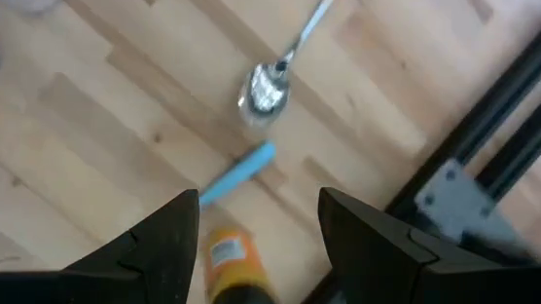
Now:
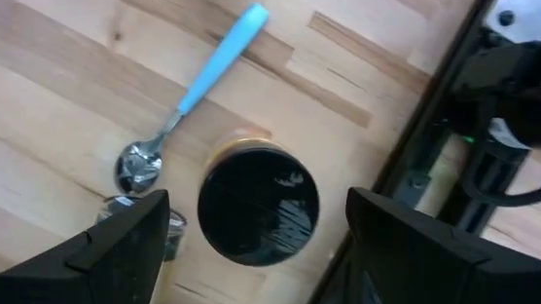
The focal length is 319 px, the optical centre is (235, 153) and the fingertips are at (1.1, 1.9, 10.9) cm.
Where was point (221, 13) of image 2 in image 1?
[242, 142]
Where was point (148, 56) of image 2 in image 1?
[178, 159]
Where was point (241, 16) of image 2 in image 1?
[257, 148]
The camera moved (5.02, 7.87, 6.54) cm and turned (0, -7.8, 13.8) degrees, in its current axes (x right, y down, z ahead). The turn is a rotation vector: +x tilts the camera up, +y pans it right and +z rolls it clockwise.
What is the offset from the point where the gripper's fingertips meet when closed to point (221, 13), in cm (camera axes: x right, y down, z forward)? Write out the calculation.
Match in image 1: (242, 142)
Lens distortion: small
Without the rotation = (242, 142) rotated by (0, 7.8, -13.8) degrees = (283, 135)
Parallax in y = 135 − 13 = 122 px
Pixels from centre = 135 − 153 = -18 px
Depth = (focal length × move down − pixels from centre × move ahead) / parallax = (319 × 7.87 − (-18) × 6.54) / 122 = (2510.53 − (-117.72)) / 122 = 2628.25 / 122 = 21.5 cm
Right of the camera = (x − centre x) × depth / focal length = (221 − 235) × 21.5 / 319 = -0.9 cm
Down from the camera = (y − centre y) × depth / focal length = (13 − 153) × 21.5 / 319 = -9.4 cm
Offset = (right, down, depth) − fingertips = (-0.9, -9.4, 21.5) − (1.1, 1.9, 10.9) = (-2.0, -11.3, 10.6) cm
Between the fingers? no
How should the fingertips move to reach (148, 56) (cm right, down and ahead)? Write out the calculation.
Match in image 1: (178, 159)
Lens distortion: small
Without the rotation = (178, 159) rotated by (0, 7.8, -13.8) degrees = (225, 167)
Parallax in y = 167 − 56 = 111 px
Pixels from centre = 167 − 153 = 14 px
Depth = (focal length × move down − pixels from centre × move ahead) / parallax = (319 × 7.87 − 14 × 6.54) / 111 = (2510.53 − 91.56) / 111 = 2418.97 / 111 = 21.8 cm
Right of the camera = (x − centre x) × depth / focal length = (148 − 235) × 21.8 / 319 = -5.9 cm
Down from the camera = (y − centre y) × depth / focal length = (56 − 153) × 21.8 / 319 = -6.6 cm
Offset = (right, down, depth) − fingertips = (-5.9, -6.6, 21.8) − (1.1, 1.9, 10.9) = (-7.0, -8.5, 10.9) cm
Between the fingers? no
